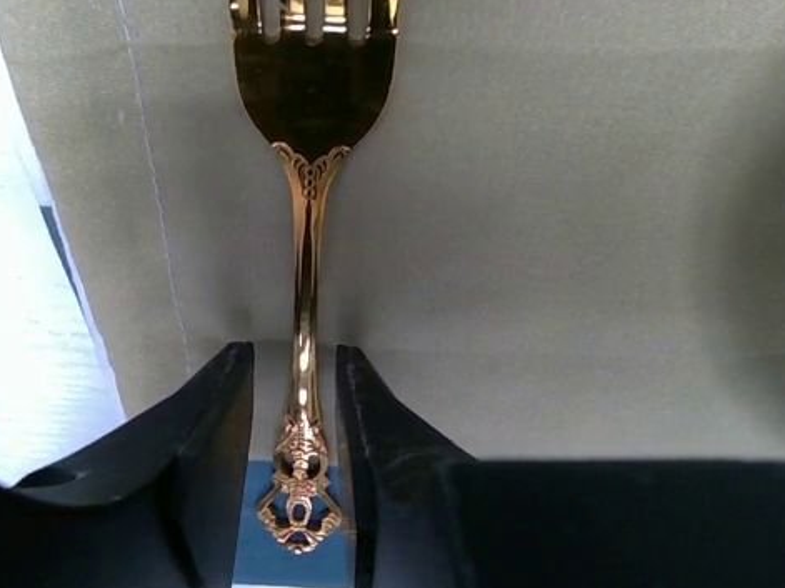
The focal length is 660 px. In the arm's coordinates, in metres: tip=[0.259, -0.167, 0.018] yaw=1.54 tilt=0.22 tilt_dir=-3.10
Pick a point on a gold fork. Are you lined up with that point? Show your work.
Gold fork: pixel (315, 92)
Spot straight below the gripper: (292, 359)
Offset right in the image: about 0.006 m
Offset up in the image: about 0.063 m
Image right, in the arm's axes = (cos(yaw), sin(yaw)) = (cos(1.54), sin(1.54)) = (0.031, 1.000)
Image up, in the arm's axes = (-sin(yaw), cos(yaw)) = (-1.000, 0.031)
Move = offset right * image right + offset up * image up = 0.006 * (0.031, 1.000) + 0.063 * (-1.000, 0.031) = (-0.063, 0.008) m
Target = tip + move = (0.259, -0.167) + (-0.063, 0.008) = (0.196, -0.159) m
Length of the move = sqrt((-0.063)^2 + 0.008^2) = 0.064 m
Lined up (within 0.02 m)? 0.064 >= 0.02, so no
